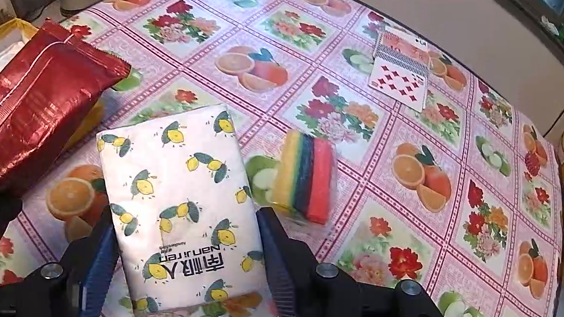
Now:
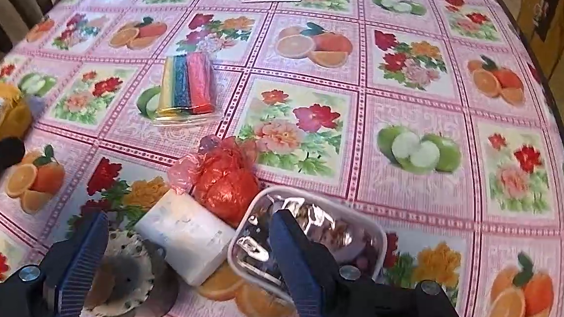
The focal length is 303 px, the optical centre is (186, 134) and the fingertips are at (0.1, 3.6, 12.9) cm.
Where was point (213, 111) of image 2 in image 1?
[324, 222]
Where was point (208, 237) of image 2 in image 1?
out of view
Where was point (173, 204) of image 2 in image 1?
out of view
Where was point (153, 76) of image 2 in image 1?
[266, 141]
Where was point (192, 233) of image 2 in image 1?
out of view
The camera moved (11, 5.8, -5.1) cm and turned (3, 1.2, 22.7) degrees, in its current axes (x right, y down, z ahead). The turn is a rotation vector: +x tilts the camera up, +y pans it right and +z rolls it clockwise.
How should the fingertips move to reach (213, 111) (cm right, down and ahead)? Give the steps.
Same point in image 1: (324, 222)
Lens distortion: too large to triangulate
Estimated depth ≈ 28.1 cm
Right of the camera = (x - centre x) · depth / focal length = (213 - 186) · 28.1 / 303 = 2.5 cm
Down from the camera = (y - centre y) · depth / focal length = (111 - 134) · 28.1 / 303 = -2.1 cm
Offset = (right, down, depth) - fingertips = (2.5, -2.1, 28.1) - (0.1, 3.6, 12.9) = (2.4, -5.7, 15.2) cm
Between the fingers? no
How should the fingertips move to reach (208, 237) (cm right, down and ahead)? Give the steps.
Same point in image 1: out of view, so can't triangulate
Estimated depth ≈ 19.8 cm
Right of the camera ≈ 1.5 cm
Down from the camera ≈ 7.0 cm
Offset = (right, down, depth) - fingertips = (1.5, 7.0, 19.8) - (0.1, 3.6, 12.9) = (1.4, 3.4, 6.9) cm
Between the fingers? no
